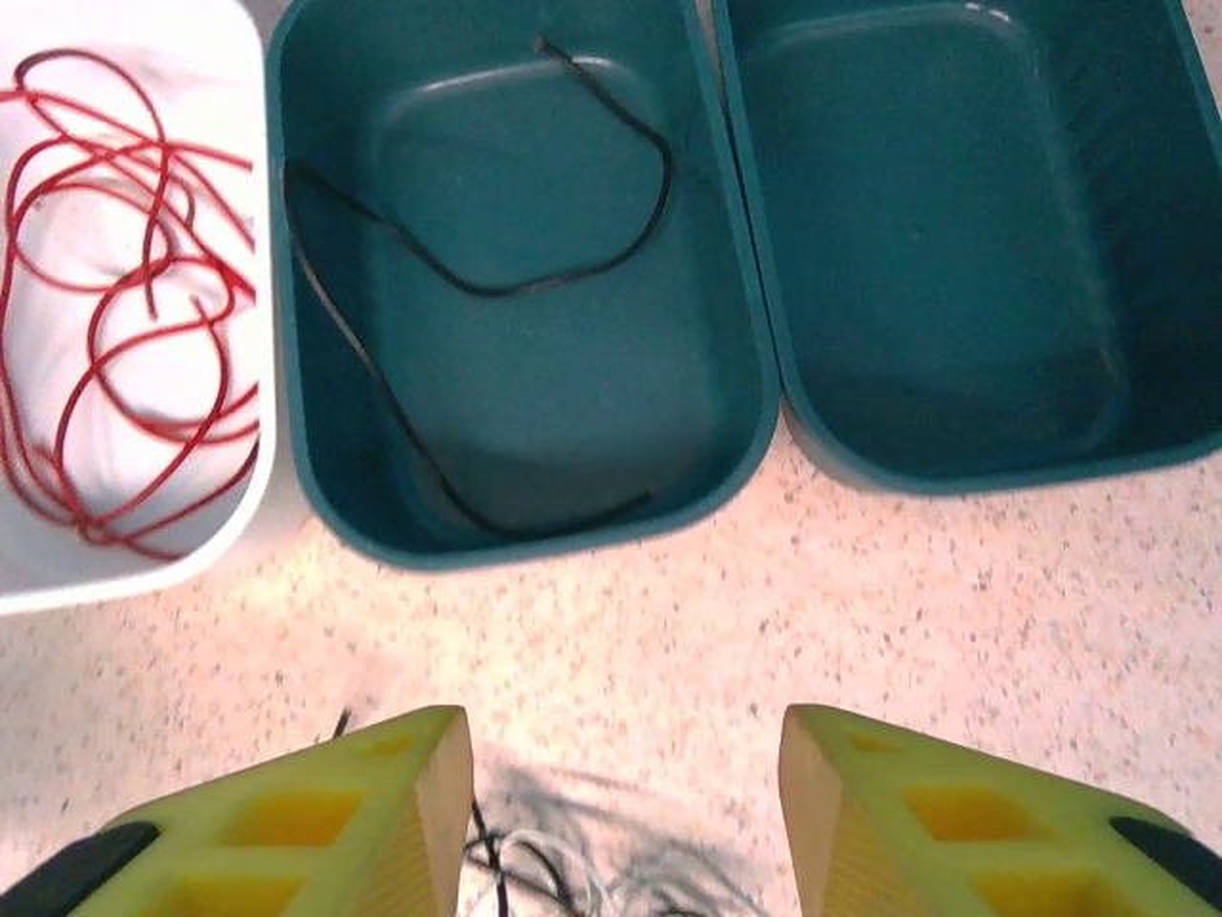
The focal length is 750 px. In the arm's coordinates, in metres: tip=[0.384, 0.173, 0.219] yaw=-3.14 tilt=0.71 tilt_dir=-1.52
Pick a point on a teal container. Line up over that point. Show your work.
Teal container: pixel (982, 182)
Going straight down, the gripper lands at: (645, 682)
Gap right in the picture ≈ 0.150 m
Gap up in the picture ≈ 0.210 m
Picture right, in the arm's axes = (cos(yaw), sin(yaw)) = (cos(-3.14), sin(-3.14)) = (-1.000, -0.002)
Picture up, in the arm's axes = (-sin(yaw), cos(yaw)) = (0.002, -1.000)
Move = gap right × picture right + gap up × picture up = 0.150 × (-1.000, -0.002) + 0.210 × (0.002, -1.000) = (-0.150, -0.210) m
Goal = tip + move = (0.384, 0.173) + (-0.150, -0.210) = (0.234, -0.037) m
Distance to move = √((-0.150)² + (-0.210)²) = 0.258 m
Lined up already (within 0.02 m)? 0.258 ≥ 0.02, so no
